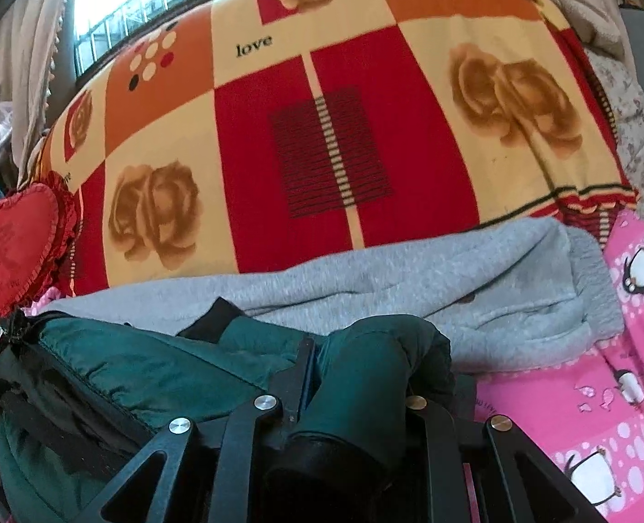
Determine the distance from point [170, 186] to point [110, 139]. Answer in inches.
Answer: 8.6 inches
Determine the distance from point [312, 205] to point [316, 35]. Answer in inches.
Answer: 9.5 inches
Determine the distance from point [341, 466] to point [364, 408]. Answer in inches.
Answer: 0.8 inches
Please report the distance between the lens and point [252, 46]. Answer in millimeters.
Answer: 307 millimeters
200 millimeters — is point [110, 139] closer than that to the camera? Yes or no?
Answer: no
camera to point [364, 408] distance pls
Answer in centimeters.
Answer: 7.2 centimeters
